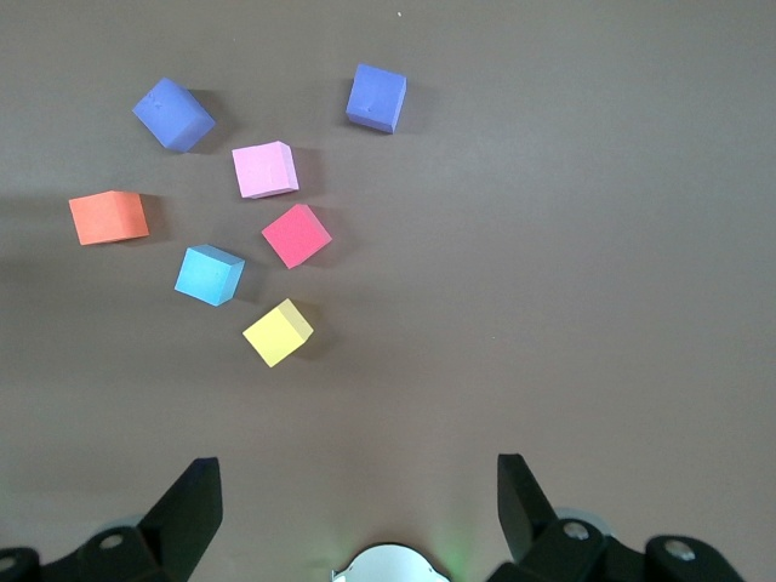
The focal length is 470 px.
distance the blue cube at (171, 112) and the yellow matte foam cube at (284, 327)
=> About 303 mm.
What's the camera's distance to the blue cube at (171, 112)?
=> About 577 mm.
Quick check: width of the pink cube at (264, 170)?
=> About 71 mm.
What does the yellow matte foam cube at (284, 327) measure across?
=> About 77 mm.
